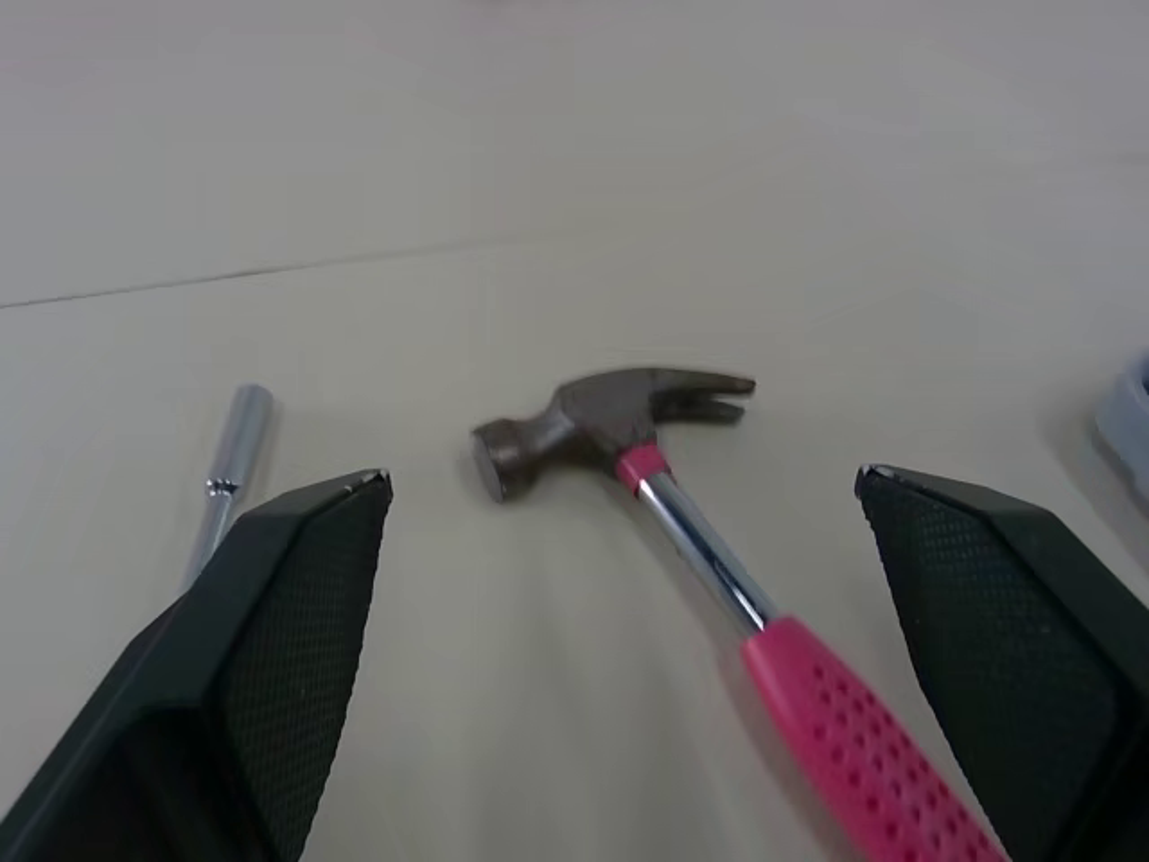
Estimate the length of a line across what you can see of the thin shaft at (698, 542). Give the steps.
Actual size: about 4.2 cm
Edge pixels: (646, 477), (765, 626)
Size in pixels = sqrt((765 - 646)^2 + (626 - 477)^2) = 191 px
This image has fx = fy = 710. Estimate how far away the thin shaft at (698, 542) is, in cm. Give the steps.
Distance = focal length * actual size / size in pixels = 710 * 4.2 / 191 = 15.6 cm
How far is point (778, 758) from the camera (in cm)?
13.5
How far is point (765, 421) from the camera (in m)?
0.181
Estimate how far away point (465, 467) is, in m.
0.174
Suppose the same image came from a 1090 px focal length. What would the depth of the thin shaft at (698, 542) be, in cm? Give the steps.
Distance = focal length * actual size / size in pixels = 1090 * 4.2 / 191 = 24.0 cm
